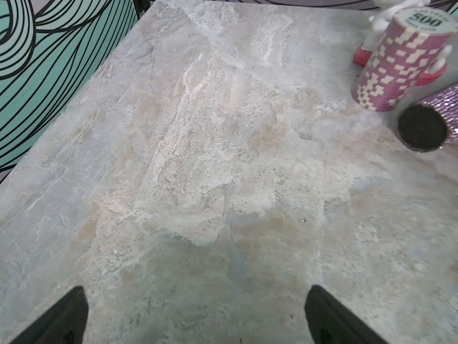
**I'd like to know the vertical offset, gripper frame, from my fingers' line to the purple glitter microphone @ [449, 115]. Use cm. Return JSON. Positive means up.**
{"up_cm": 4.3}

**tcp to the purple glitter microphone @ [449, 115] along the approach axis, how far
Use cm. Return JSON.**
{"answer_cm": 9.7}

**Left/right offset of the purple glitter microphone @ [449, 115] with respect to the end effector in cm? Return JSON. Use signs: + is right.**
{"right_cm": 18.1}

